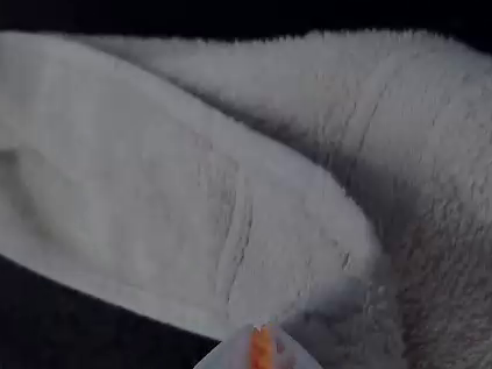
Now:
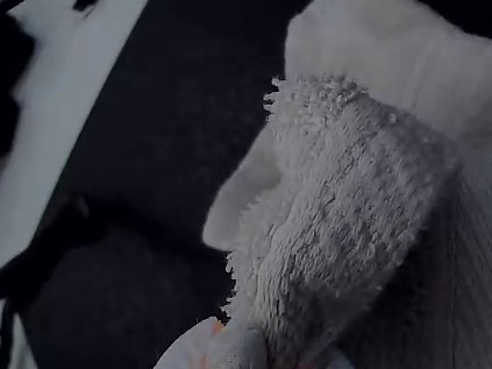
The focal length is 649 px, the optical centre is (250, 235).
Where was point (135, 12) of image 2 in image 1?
out of view
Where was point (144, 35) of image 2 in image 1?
out of view
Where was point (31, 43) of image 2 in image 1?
out of view
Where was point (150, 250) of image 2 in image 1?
out of view
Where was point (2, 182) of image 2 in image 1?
out of view
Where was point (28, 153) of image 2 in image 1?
out of view
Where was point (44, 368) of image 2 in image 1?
out of view
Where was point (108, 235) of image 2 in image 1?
out of view
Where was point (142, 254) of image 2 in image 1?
out of view
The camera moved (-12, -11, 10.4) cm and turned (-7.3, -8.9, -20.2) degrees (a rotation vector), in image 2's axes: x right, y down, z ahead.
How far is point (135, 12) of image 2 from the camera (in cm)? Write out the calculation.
In image 1: out of view, so can't triangulate
Depth by eye ≈ 48.6 cm
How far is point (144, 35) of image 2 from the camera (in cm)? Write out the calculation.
In image 1: out of view, so can't triangulate
Depth by eye ≈ 45.4 cm
